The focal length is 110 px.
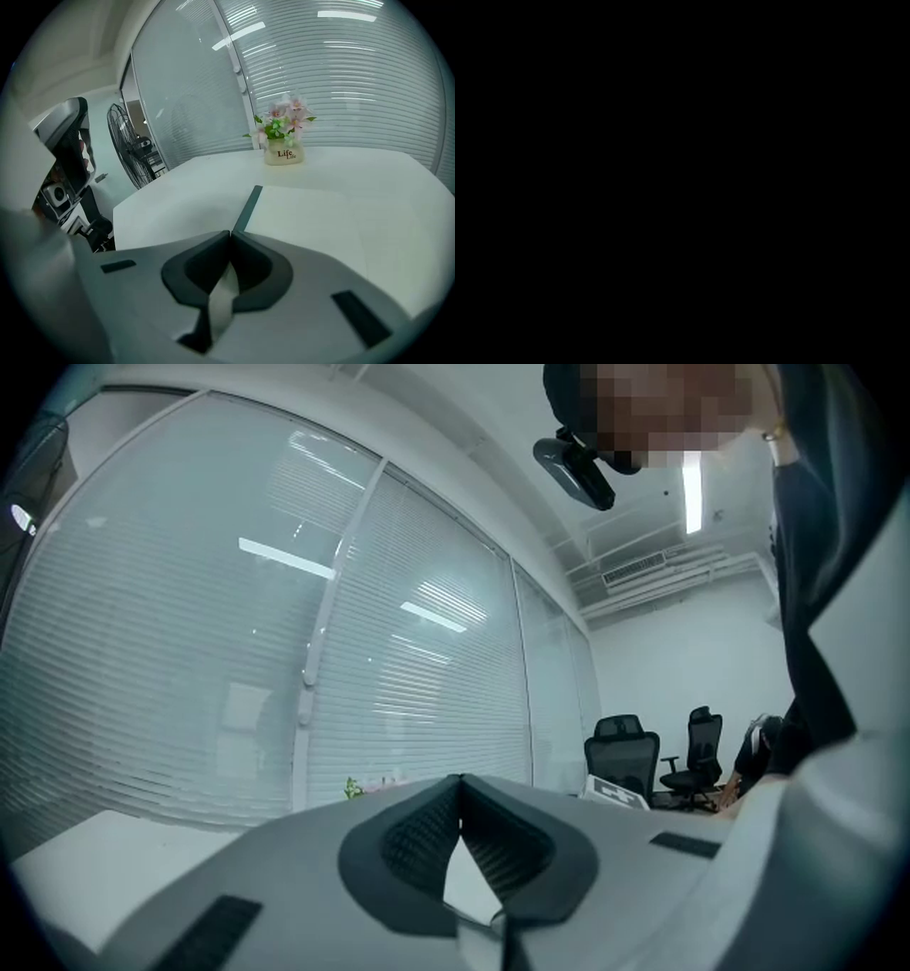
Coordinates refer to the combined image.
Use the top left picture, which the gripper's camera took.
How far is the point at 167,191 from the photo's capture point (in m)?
0.361

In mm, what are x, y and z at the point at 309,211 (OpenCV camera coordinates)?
(128, 52, 143)

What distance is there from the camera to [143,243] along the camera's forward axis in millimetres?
167

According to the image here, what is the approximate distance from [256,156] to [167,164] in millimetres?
1032

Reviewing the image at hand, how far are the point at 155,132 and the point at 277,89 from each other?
1.113 meters

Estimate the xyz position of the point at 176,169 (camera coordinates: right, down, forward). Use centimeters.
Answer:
(-32.1, -5.5, 60.2)

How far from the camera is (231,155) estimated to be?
52.0cm

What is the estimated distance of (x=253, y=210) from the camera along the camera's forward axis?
0.182m

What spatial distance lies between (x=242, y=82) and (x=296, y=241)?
0.565 meters

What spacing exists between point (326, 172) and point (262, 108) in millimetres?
372

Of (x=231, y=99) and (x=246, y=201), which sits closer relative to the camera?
(x=246, y=201)

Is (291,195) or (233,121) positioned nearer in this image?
(291,195)

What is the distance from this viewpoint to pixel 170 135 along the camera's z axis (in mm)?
821

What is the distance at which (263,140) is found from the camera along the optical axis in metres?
0.250

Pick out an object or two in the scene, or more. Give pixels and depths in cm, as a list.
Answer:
- flower pot [283, 152]: 26.7 cm
- notebook [313, 213]: 13.8 cm

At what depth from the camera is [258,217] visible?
0.549 ft

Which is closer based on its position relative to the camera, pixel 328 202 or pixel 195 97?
pixel 328 202

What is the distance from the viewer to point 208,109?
537mm
